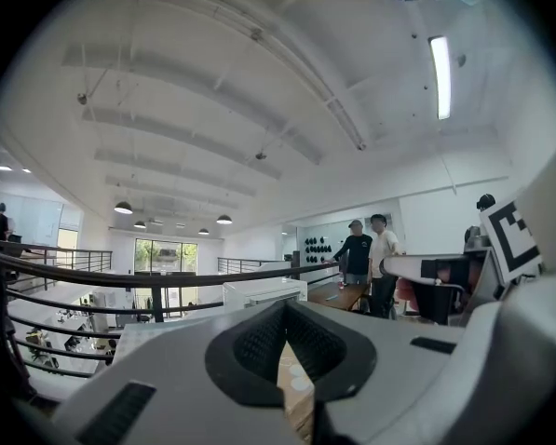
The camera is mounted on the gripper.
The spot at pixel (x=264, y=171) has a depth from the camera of 13.0 feet.
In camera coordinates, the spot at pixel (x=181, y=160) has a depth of 11.0 feet.
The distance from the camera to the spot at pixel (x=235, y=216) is 20.9 feet.
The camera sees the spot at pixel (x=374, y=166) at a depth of 7.7 feet.
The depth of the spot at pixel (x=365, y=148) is 8.2 feet.
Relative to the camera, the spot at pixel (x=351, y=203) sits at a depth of 8.7 feet.
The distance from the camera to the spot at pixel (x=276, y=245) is 14.9 feet.
